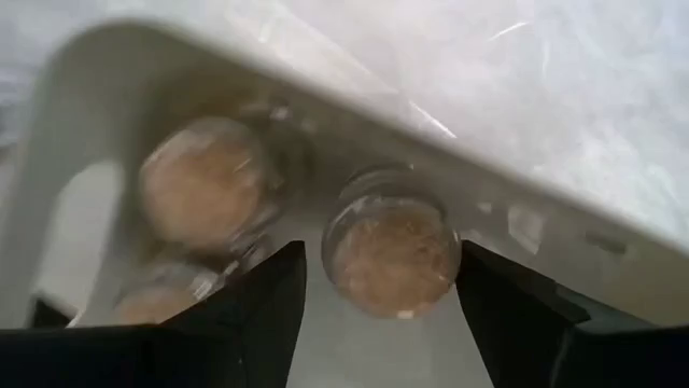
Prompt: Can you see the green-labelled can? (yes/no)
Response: No.

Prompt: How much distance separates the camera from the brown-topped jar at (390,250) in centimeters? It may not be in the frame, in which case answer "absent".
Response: 9.0 cm.

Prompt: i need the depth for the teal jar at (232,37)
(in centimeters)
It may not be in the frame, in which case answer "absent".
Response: absent

